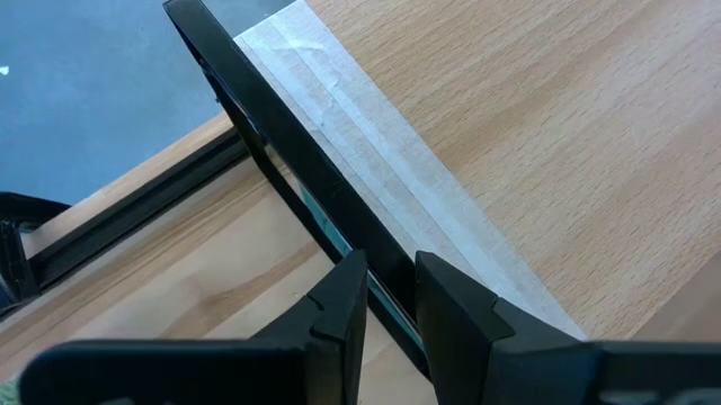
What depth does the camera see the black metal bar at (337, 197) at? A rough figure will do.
Roughly 11 cm.
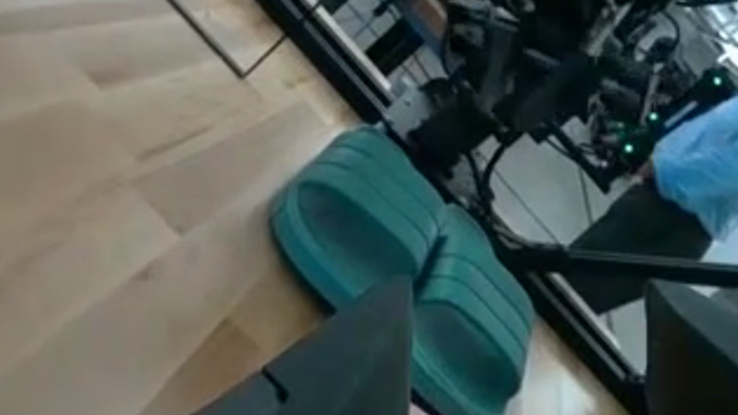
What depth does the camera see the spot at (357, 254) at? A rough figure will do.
Roughly 46 cm.
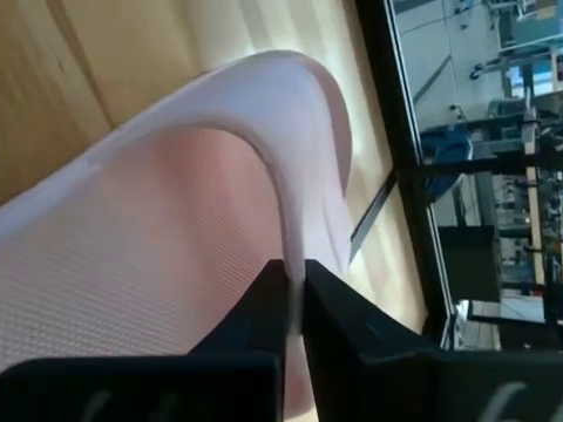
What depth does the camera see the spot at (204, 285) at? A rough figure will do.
Roughly 15 cm.
